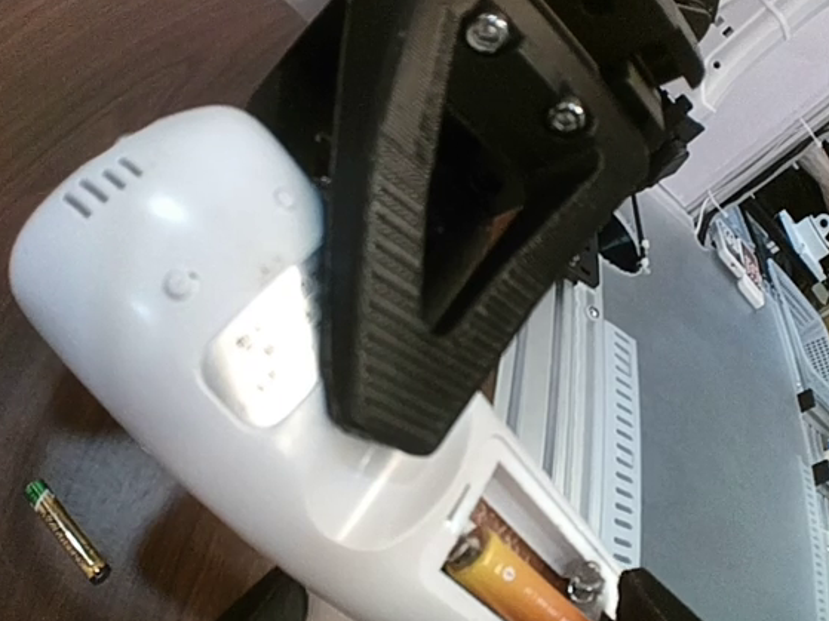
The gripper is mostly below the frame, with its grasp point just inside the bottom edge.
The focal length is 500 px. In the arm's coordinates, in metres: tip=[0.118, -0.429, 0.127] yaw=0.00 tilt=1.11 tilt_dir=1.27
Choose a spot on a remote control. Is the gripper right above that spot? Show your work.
Remote control: pixel (159, 294)
Where the gripper would land: (459, 596)
Offset right in the picture ≈ -0.065 m
Offset up in the picture ≈ 0.022 m
Picture right, in the arm's axes = (cos(yaw), sin(yaw)) = (cos(0.00), sin(0.00)) = (1.000, 0.000)
Picture up, in the arm's axes = (-sin(yaw), cos(yaw)) = (0.000, 1.000)
Move = offset right × picture right + offset up × picture up = -0.065 × (1.000, 0.000) + 0.022 × (0.000, 1.000) = (-0.065, 0.022) m
Target = tip + move = (0.118, -0.429) + (-0.065, 0.022) = (0.053, -0.407) m
Length of the move = √((-0.065)² + 0.022²) = 0.069 m
Lined up (within 0.02 m)? 0.069 ≥ 0.02, so no
